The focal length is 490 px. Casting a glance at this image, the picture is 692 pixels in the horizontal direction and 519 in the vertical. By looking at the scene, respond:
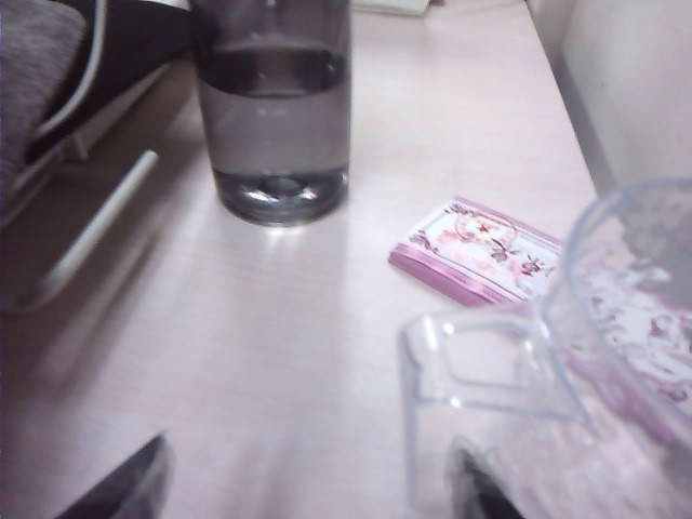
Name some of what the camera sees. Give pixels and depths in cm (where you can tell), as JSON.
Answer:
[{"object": "mug", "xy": [638, 324]}, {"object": "pink card", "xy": [476, 249], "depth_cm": 22.3}]

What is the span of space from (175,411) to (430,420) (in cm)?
8.8

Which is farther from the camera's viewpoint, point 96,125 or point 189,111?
point 189,111

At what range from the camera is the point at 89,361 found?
18.3cm

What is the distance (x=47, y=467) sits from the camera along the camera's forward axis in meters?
0.154

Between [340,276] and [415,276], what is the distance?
34mm

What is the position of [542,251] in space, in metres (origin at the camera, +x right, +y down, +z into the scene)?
(0.086, -0.004, 0.227)

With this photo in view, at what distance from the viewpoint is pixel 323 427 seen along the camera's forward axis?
16.7cm

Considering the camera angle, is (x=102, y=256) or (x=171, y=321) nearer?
(x=171, y=321)

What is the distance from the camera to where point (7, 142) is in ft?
0.525

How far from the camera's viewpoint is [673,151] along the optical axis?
0.853ft

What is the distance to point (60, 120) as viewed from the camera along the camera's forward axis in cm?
18.3

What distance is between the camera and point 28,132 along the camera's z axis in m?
0.169

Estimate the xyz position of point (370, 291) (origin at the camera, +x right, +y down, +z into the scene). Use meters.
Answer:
(0.007, 0.013, 0.213)

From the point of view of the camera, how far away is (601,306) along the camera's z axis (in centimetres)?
20.1

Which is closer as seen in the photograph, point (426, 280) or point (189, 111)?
point (426, 280)

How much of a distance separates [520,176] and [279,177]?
0.461ft

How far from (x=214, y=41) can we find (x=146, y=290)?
10.5 cm
